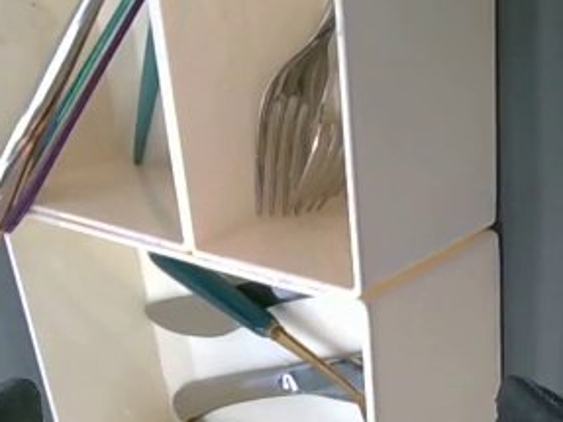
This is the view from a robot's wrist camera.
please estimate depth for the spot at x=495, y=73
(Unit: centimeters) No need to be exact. About 24 cm.
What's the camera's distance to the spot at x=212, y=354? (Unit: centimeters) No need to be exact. I'd estimate 39 cm.
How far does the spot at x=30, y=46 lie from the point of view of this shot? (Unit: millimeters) Approximately 366 mm.
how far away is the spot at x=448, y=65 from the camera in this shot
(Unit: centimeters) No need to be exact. The camera is 23 cm from the spot at x=448, y=65.
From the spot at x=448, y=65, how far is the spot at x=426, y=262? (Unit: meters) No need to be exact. It comes to 0.06 m.
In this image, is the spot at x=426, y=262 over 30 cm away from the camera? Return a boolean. False
